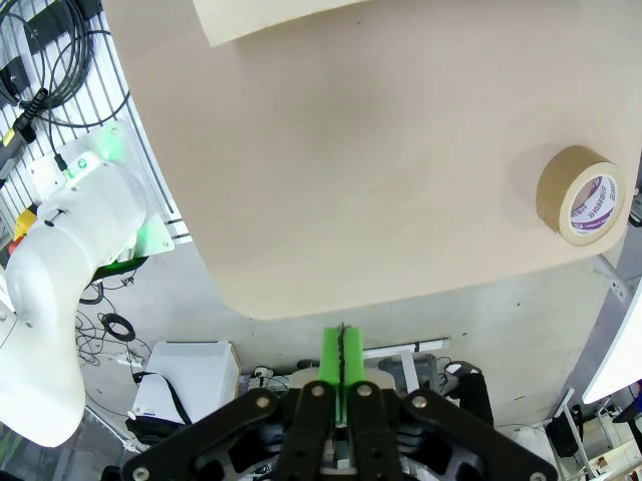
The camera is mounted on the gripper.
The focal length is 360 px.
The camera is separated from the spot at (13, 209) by 53.4 centimeters.
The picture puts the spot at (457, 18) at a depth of 26.8 centimeters.
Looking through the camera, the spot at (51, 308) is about 31.7 centimeters away.
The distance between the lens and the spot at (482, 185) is 37.0 centimeters.
